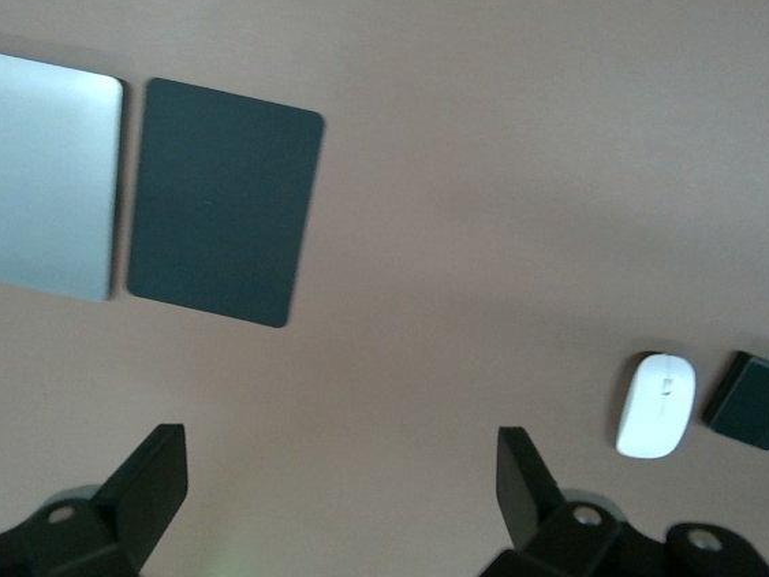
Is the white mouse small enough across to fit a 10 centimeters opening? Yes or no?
Yes.

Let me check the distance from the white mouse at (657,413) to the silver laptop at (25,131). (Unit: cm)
63.9 centimeters.

